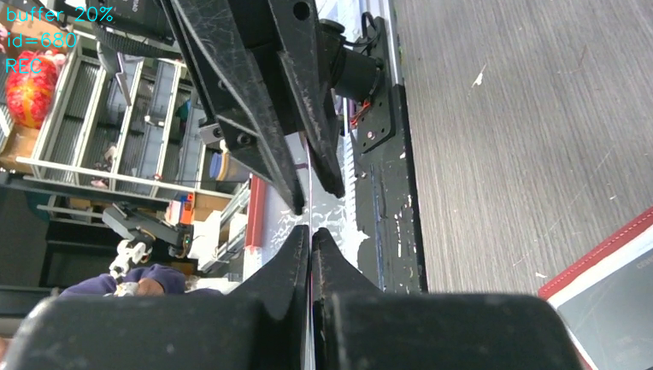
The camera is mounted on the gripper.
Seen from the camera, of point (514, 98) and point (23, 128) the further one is point (23, 128).
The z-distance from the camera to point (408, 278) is 39.3 cm.
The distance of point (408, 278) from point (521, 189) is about 15.1 cm.
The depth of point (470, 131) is 35.9 cm.
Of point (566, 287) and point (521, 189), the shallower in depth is point (566, 287).
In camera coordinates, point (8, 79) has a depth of 331.0 cm.
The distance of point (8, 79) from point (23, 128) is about 46.0 cm.
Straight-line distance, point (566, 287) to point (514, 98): 16.2 cm.
